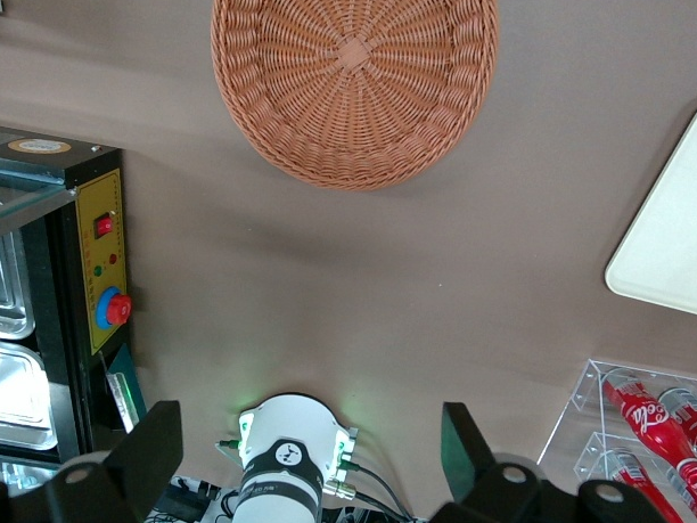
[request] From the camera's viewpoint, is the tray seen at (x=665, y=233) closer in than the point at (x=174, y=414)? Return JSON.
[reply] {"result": false}
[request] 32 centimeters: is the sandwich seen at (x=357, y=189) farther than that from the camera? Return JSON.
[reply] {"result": null}
